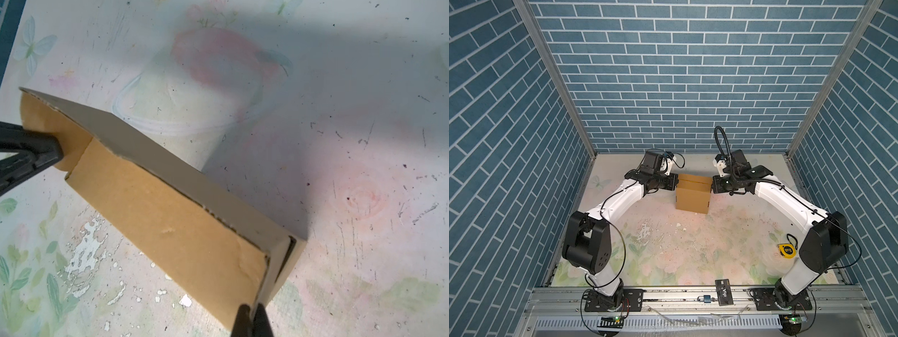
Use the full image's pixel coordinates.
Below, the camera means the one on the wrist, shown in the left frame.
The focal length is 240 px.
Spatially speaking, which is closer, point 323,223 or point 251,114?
point 323,223

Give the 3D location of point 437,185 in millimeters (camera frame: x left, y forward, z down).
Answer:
(-205, 211, 15)

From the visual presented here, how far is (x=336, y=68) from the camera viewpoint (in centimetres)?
26.5

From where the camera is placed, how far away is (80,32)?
452 mm

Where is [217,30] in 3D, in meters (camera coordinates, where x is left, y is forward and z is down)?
(0.006, 0.337, -0.174)

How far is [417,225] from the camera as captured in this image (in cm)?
21.3

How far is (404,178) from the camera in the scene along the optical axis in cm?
22.3

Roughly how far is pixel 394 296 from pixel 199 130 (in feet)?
0.91

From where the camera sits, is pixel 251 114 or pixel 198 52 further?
pixel 198 52

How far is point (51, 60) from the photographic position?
47.4 centimetres

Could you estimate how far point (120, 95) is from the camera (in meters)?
0.39

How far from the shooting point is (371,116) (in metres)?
0.24

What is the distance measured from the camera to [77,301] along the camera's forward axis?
0.37 metres

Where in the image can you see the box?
(167, 222)

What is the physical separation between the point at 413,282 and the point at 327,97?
0.19 m

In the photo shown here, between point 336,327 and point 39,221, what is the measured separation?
467mm

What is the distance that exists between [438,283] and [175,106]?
0.35 metres

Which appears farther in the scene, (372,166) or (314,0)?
(314,0)
